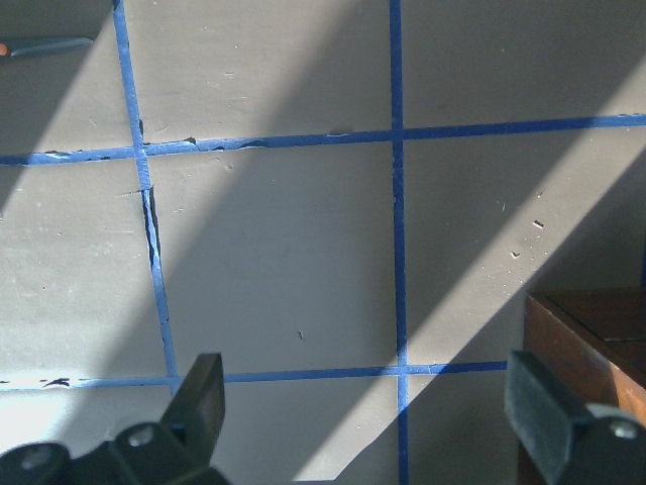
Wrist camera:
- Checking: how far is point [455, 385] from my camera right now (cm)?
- I'd say 48.8 cm.
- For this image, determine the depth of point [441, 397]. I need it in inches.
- 19.3 in, roughly.
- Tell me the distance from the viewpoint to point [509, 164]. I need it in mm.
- Looks like 433 mm.
